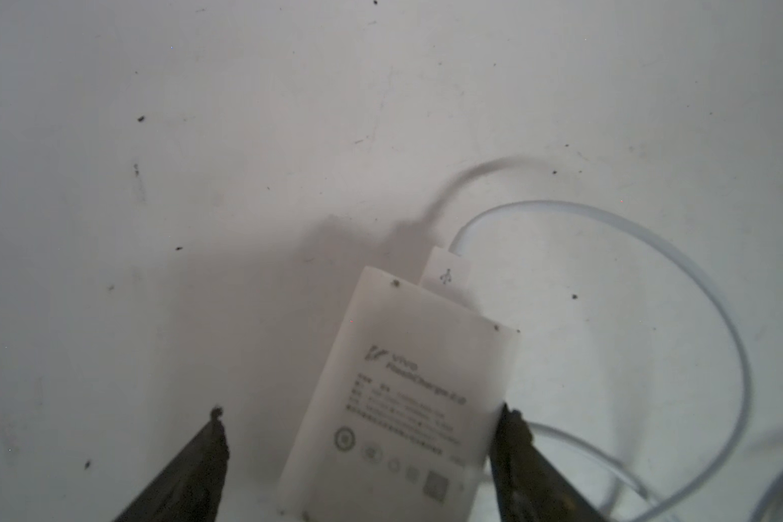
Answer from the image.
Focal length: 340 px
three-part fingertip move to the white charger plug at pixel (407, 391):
Right: 1cm / up: 2cm / back: 0cm.
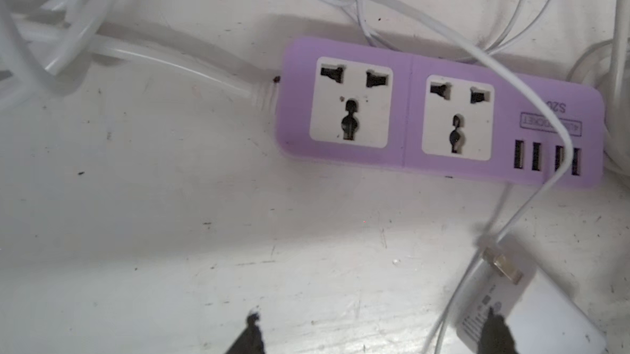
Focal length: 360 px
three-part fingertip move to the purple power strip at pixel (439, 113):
Right: 3cm / up: 2cm / forward: 9cm.
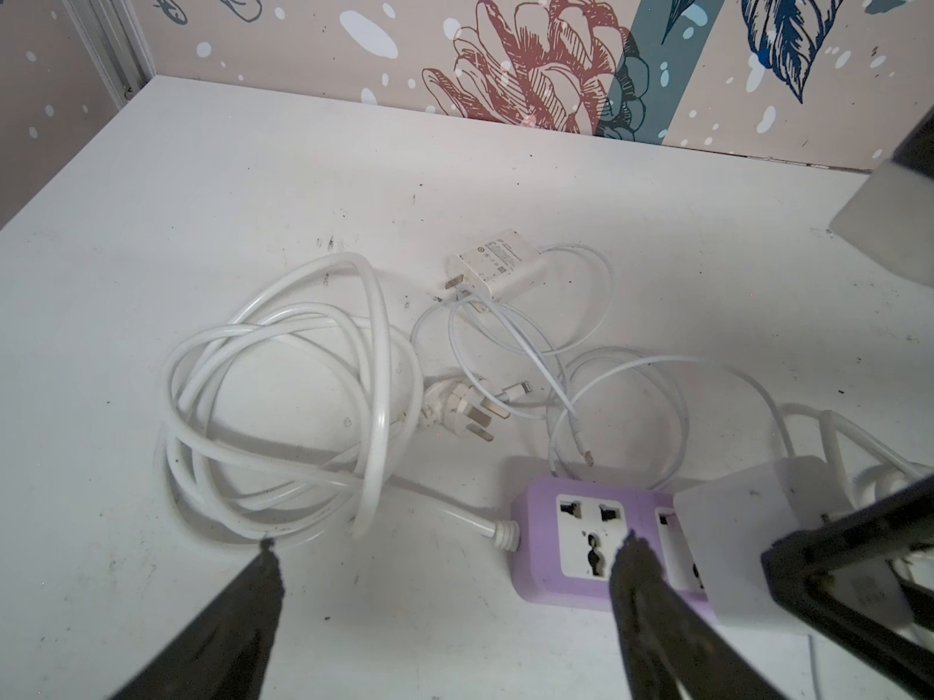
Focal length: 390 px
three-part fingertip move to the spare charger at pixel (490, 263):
Right: 4cm / up: 1cm / forward: 21cm.
